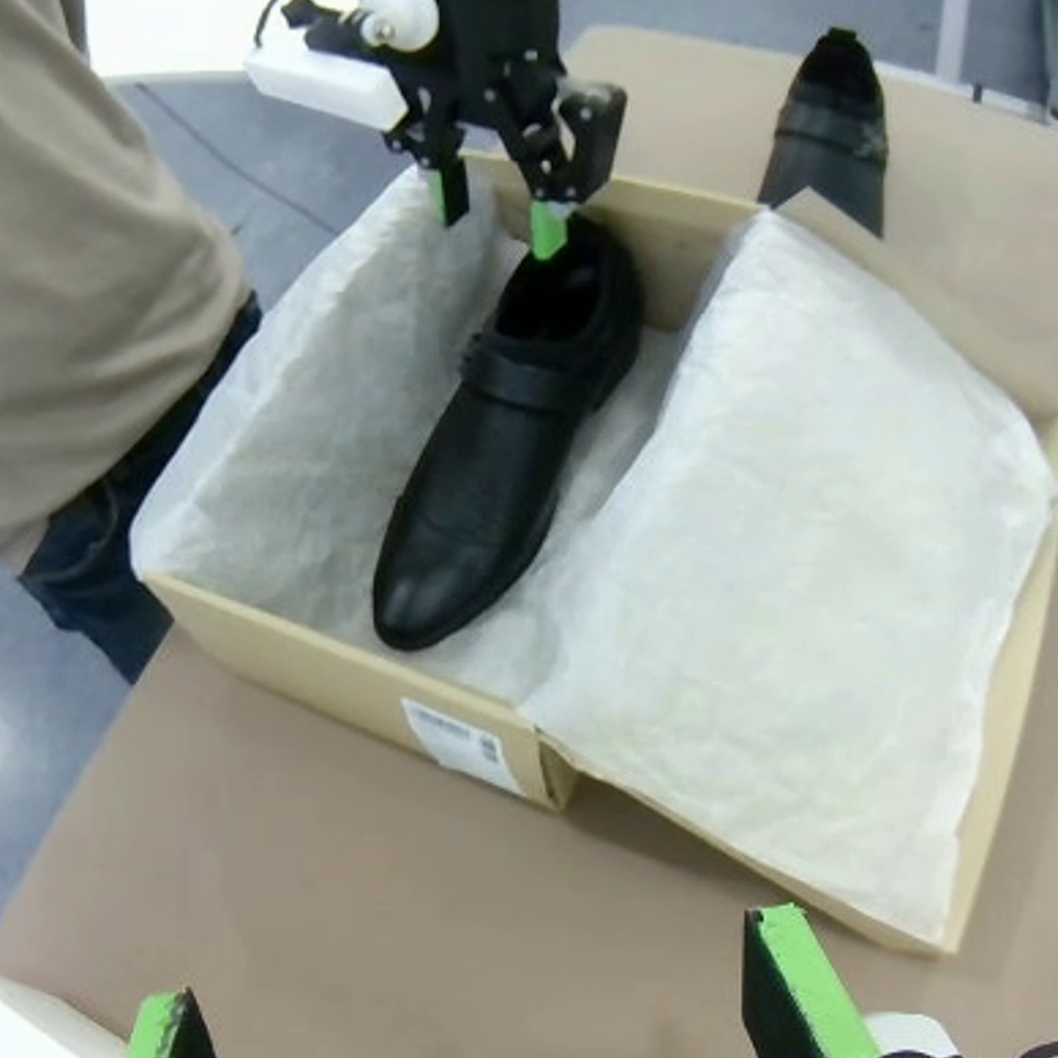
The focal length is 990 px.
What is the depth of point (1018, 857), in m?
0.428
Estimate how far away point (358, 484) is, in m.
0.554
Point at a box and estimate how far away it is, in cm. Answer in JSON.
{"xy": [672, 230], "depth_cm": 53.4}
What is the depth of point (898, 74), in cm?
189.0
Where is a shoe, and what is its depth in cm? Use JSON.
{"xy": [470, 519], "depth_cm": 52.1}
